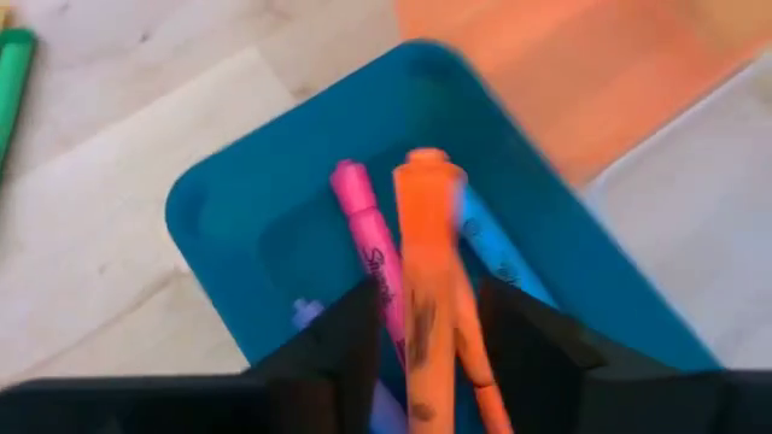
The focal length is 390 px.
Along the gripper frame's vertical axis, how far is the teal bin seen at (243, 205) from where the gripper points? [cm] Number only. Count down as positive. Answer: -0.4
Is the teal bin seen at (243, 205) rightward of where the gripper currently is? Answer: Nope
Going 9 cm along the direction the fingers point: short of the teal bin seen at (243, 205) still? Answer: Nope
